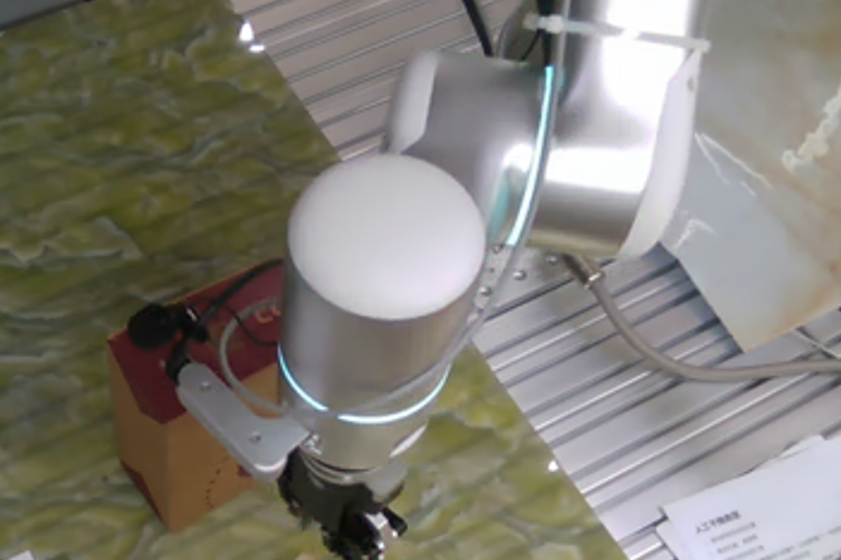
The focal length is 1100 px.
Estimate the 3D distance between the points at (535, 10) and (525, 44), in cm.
2.9
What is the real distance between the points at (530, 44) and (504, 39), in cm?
4.3
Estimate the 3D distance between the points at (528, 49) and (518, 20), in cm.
3.3
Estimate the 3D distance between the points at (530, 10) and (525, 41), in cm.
2.8
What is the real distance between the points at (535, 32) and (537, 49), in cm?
1.5
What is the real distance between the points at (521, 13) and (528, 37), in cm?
3.5
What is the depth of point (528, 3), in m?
1.015
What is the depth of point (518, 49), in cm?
101.3
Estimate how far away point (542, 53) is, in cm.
99.4
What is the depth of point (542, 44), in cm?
98.8
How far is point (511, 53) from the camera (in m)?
1.024
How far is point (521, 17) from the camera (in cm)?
101.3
